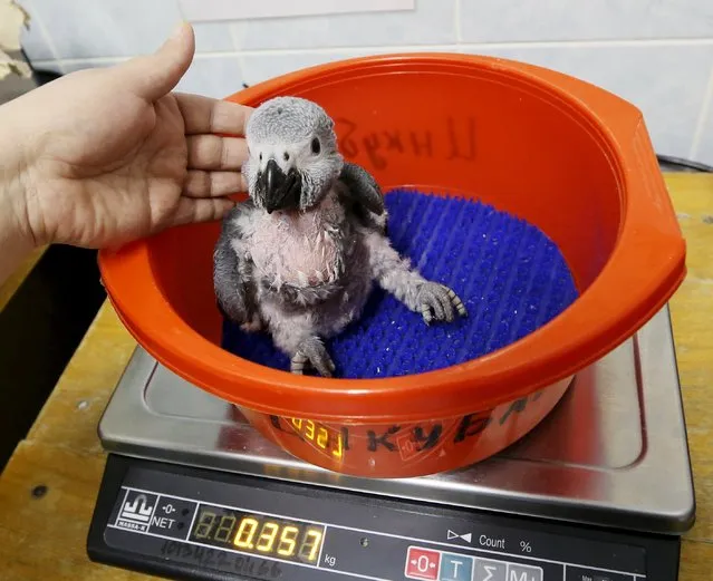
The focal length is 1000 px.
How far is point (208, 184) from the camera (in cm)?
59.6
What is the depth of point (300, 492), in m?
0.529
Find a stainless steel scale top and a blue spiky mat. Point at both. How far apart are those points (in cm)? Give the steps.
Stainless steel scale top: at (501, 482), depth ≈ 50.8 cm
Blue spiky mat: at (456, 260), depth ≈ 64.5 cm
Difference across the image ≈ 11.7 cm
Depth difference = 64.5 − 50.8 = 13.7 cm
Straight-line distance = √(difference across the image² + depth difference²) = √(11.7² + 13.7²) = 18.0 cm
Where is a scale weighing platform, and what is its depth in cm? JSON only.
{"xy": [404, 526], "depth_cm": 51.0}
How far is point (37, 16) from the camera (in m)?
0.714
